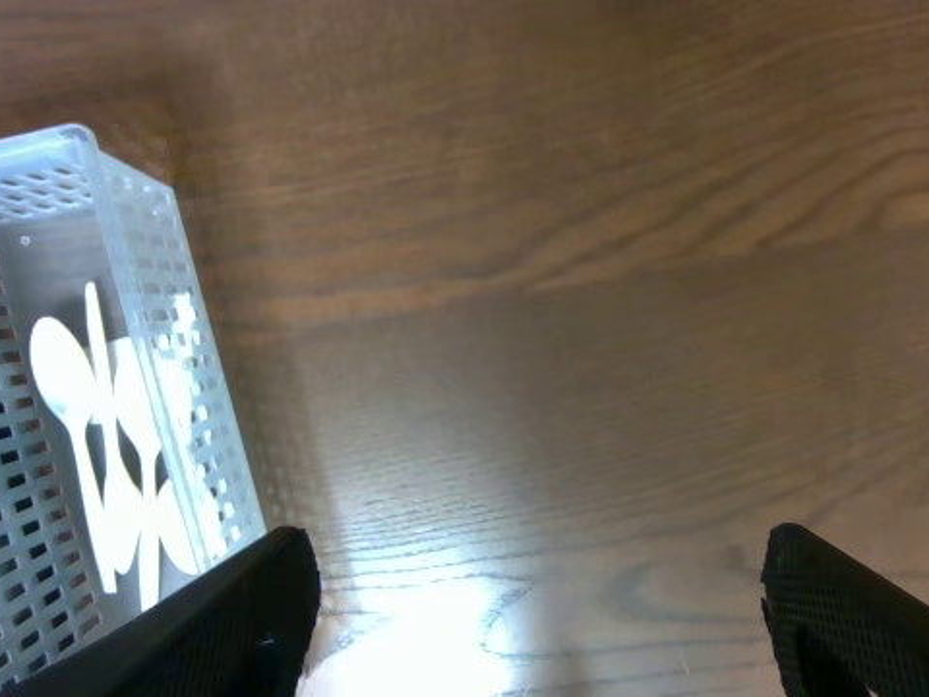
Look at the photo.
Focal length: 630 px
What is the remaining forward travel for the fingers to reach the white spoon near 59,359?
A: 7.9 cm
B: 4.5 cm
C: 24.5 cm
D: 13.9 cm
Answer: C
The white basket near 41,219 on the left side of the tool?
A: Yes
B: No
Answer: A
How far forward of the tool tip is the white basket near 41,219, along the tool axis?
A: 28.4 cm
B: 16.7 cm
Answer: A
How far across, left or right, is the white spoon near 59,359 from the jaws?
A: 26.9 cm left
B: 26.9 cm right
Answer: A
